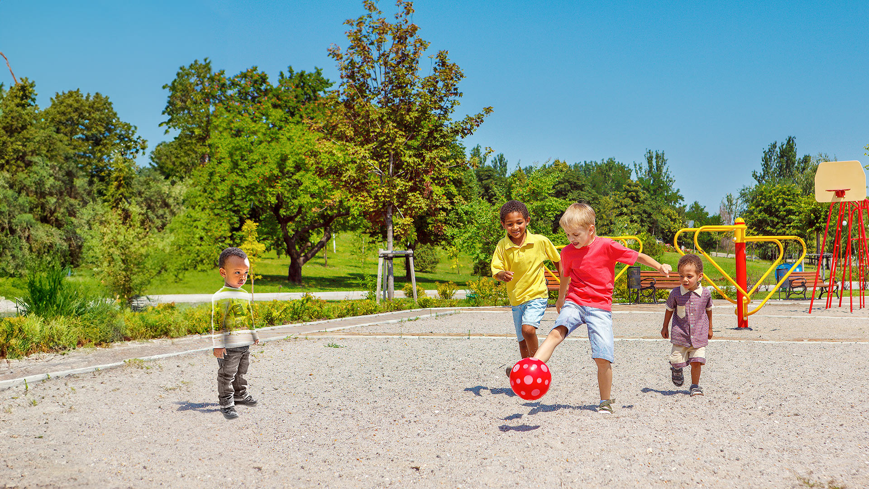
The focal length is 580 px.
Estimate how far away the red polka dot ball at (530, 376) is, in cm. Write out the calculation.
Endpoints: (509, 378), (551, 378)
True size ≈ 28.4 cm
Size in the image = 551 − 509 = 42 px
Depth = focal length × true size ÷ size in the image = 580 × 28.4 ÷ 42 = 392.2 cm
